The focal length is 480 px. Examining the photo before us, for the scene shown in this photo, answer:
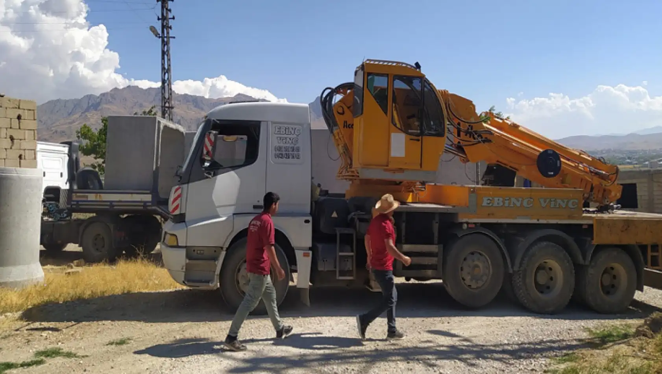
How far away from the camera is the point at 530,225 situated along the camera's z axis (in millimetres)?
8016

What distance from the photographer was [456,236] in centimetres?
777

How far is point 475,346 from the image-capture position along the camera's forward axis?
5.95 meters

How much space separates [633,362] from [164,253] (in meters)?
6.08

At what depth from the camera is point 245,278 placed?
716cm

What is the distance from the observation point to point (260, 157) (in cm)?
746

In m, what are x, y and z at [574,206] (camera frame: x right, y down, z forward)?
(4.05, 0.32, 8.02)

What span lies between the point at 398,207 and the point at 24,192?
7.07 m

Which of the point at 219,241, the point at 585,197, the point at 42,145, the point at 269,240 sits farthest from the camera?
the point at 42,145

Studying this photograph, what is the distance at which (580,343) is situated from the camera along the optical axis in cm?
601

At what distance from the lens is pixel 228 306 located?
288 inches

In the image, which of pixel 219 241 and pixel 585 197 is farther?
pixel 585 197

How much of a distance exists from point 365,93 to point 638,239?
518 centimetres

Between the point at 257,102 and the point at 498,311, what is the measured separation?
5182mm

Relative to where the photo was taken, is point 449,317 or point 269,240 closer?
point 269,240

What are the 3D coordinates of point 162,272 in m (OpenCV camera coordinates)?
(-3.63, 1.83, 10.38)

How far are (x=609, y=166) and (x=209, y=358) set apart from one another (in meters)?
7.77

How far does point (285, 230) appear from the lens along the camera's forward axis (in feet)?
24.0

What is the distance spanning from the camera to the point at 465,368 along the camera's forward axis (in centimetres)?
514

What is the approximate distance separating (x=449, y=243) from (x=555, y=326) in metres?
1.92

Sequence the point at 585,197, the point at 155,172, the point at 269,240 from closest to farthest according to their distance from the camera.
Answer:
the point at 269,240
the point at 585,197
the point at 155,172

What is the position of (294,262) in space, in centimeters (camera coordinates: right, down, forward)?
(-56, 116, 739)

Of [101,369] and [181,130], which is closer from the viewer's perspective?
[101,369]
